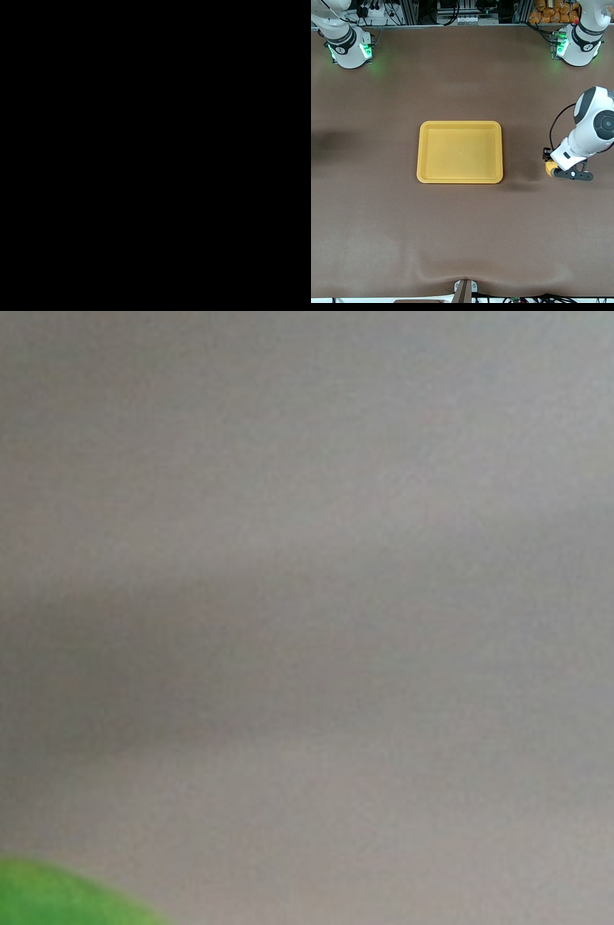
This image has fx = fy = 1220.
**Question:** Estimate the camera's range to the point at (127, 693). A rough figure will do.
**Answer:** I'd estimate 0.27 m.

**Question:** Kindly provide the distance between the point at (408, 406) and the point at (20, 586). A rough figure will do.
**Answer:** About 0.08 m, straight-line.

**Question:** Which is nearest the camera out of the point at (29, 381) and the point at (231, 759)?
**Answer:** The point at (29, 381) is nearer the lens.

**Question:** Distance between the point at (231, 759) and the point at (29, 381) please
A rough figure will do.
**Answer:** Roughly 0.10 m.

**Question:** How far is the point at (408, 406) from me, looking through this camera? A rough figure will do.
**Answer:** It's 0.24 m away.

